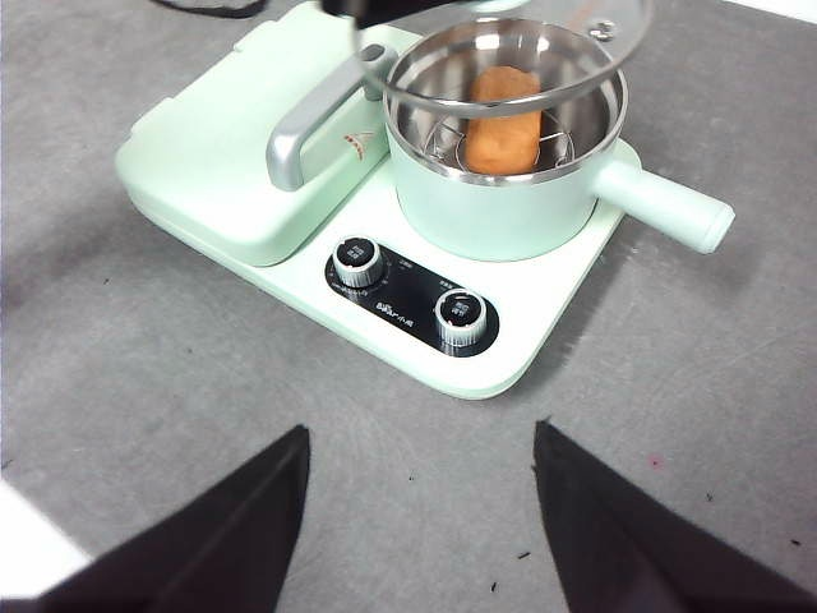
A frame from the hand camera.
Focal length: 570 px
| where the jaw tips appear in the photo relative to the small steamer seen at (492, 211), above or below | below |
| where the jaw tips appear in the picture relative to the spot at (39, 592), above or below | above |
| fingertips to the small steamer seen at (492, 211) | 25.9 centimetres |
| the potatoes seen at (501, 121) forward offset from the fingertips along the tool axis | 28.0 centimetres |
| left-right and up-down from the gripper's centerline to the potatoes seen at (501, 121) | right: 5.2 centimetres, then up: 4.8 centimetres |
